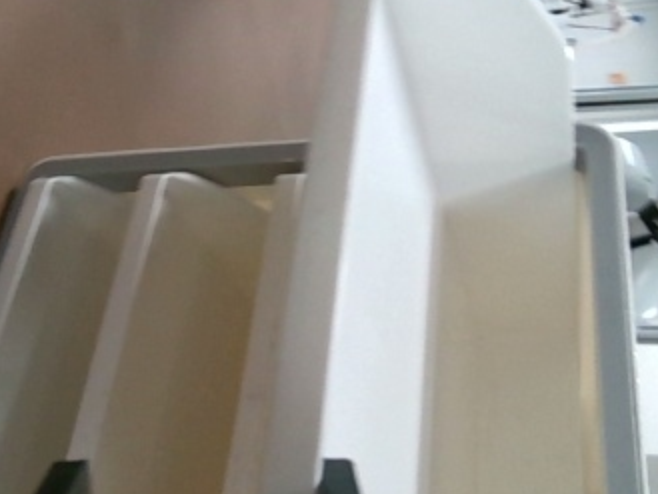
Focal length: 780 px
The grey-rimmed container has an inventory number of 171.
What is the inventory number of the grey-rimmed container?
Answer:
Number 171.
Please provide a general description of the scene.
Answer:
The camera looks down into a container with a grey rim, which holds pale, open compartments separated by upright walls. A brown surface lies behind it at the upper left, and parts of a cluttered pale surface are visible at the right. Two dark tips, probably those of the gripper, appear at the bottom edge.
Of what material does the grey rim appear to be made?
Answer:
The grey rim appears to be made of plastic.
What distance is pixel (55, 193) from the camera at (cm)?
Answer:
roughly 38.9 centimetres
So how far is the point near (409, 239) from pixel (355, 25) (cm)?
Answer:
roughly 11.7 centimetres
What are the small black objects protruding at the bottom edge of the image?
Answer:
They appear to be the tips of the gripper's fingers.
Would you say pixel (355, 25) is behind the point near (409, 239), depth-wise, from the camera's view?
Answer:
nope
